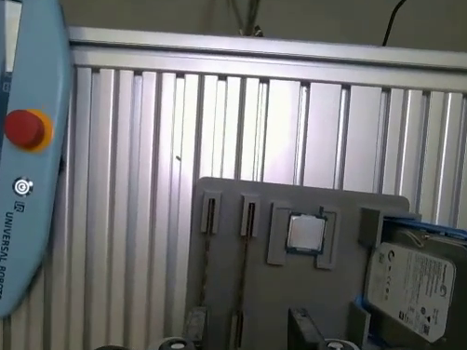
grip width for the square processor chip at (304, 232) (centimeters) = 3.2
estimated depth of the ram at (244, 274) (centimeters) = 35.1
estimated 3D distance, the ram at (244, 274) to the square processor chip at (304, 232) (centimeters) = 6.9
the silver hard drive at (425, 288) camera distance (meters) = 0.263
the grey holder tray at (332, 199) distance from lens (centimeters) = 35.0
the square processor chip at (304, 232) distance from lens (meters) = 0.341
